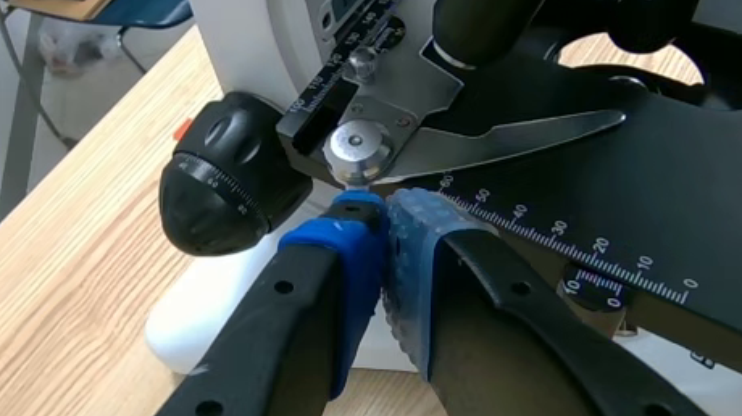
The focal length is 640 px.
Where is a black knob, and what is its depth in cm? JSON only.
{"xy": [229, 186], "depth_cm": 22.8}
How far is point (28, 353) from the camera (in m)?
0.37
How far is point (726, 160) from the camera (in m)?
0.15
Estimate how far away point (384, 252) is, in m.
0.13
